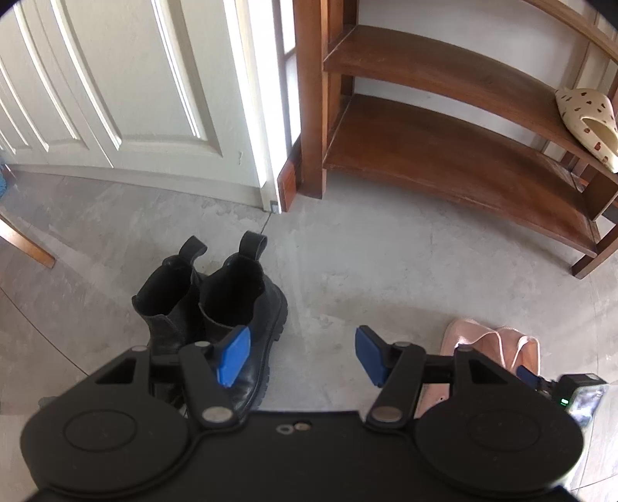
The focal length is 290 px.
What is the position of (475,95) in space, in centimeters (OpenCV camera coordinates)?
(22.2, -22.2, 27.7)

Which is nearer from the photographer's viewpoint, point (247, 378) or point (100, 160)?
point (247, 378)

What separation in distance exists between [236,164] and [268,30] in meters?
0.217

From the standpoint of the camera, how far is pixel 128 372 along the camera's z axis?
3.15 inches

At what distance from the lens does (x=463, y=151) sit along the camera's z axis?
0.485 m

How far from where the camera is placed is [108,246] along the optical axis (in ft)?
1.735

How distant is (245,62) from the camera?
0.920 ft

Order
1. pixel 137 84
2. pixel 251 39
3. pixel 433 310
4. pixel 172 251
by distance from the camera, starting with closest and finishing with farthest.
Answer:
pixel 251 39 → pixel 137 84 → pixel 433 310 → pixel 172 251

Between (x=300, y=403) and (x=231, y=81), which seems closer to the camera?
(x=231, y=81)

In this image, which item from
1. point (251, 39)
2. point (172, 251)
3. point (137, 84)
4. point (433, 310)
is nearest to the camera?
point (251, 39)

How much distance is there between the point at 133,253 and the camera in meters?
0.515

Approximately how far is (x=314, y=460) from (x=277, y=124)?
0.432 meters

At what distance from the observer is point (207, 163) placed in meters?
0.444

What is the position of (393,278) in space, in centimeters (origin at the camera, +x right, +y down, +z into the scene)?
(14.8, 2.0, 46.6)

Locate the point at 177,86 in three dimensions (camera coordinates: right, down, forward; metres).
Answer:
(-0.174, -0.248, 0.313)

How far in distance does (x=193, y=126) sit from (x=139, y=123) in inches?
4.73

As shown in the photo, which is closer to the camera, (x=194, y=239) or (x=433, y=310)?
(x=194, y=239)

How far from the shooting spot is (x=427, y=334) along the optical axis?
419mm

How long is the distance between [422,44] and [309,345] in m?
0.551

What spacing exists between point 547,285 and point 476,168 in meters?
0.288

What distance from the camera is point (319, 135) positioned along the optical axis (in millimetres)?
424

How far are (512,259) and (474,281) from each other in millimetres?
121

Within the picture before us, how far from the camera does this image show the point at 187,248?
0.332m
